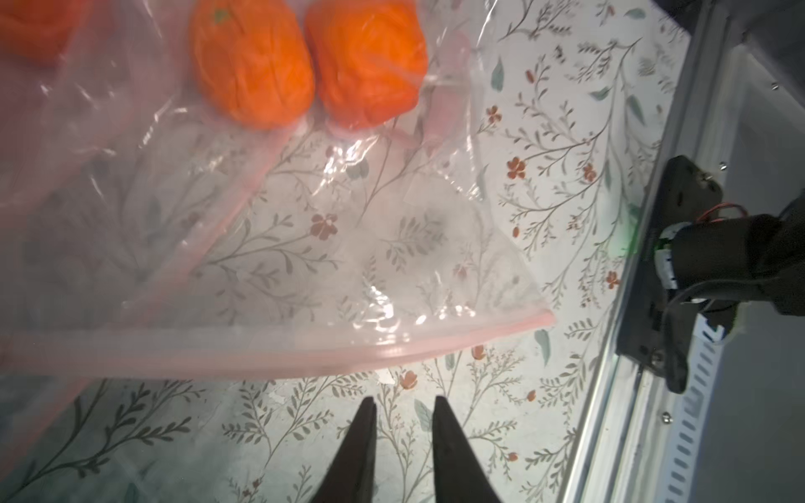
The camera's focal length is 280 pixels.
If the robot kept only the left half of the image, would the oranges seen at column 253, row 66 still be visible? yes
Does a leftward nudge carry the oranges seen at column 253, row 66 toward the centre or away from the centre of the image? away from the centre
